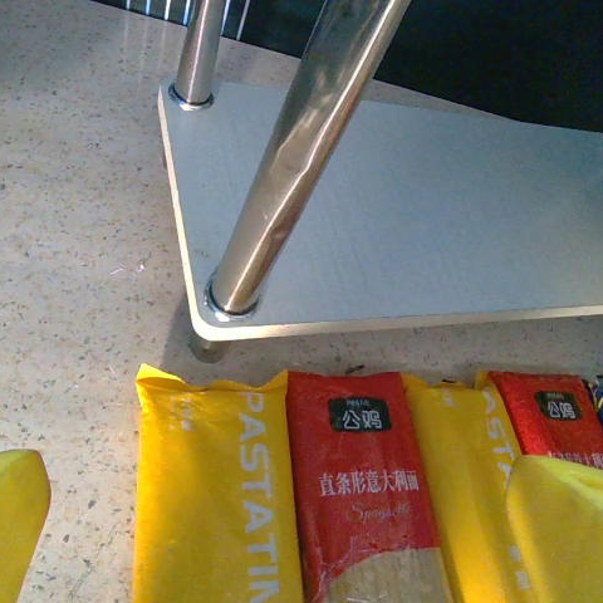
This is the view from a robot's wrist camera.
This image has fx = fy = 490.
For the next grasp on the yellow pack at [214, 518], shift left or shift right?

left

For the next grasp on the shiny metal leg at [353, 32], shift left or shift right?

right

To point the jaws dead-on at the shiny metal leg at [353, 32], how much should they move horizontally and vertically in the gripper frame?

right by 2.0 centimetres and up by 7.8 centimetres

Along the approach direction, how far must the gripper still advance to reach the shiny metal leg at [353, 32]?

8.1 centimetres

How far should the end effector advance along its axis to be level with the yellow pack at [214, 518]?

9.7 centimetres

